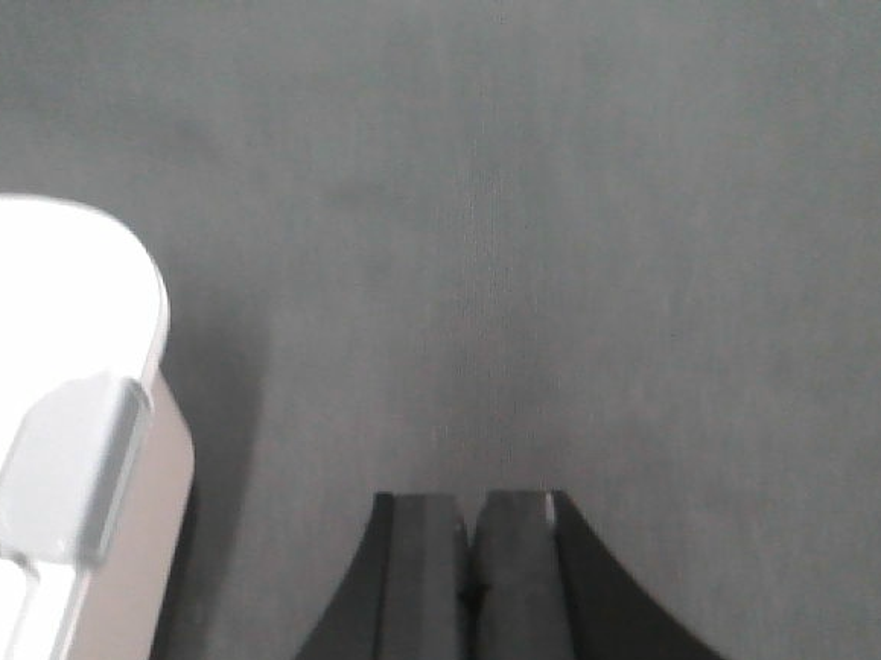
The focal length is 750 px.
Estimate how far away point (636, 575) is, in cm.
38.5
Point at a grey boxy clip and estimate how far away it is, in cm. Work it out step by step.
Pixel: (60, 487)
Opposite edges: (36, 559), (96, 375)
Apparent span = sqrt((96 - 36)^2 + (559 - 375)^2) = 194 px
Actual span: about 6.5 cm
Distance = focal length * actual span / apparent span = 750 * 6.5 / 194 = 25.1 cm
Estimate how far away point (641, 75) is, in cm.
61.0
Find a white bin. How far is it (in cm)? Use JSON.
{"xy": [84, 437], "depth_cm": 24.8}
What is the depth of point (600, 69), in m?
0.617
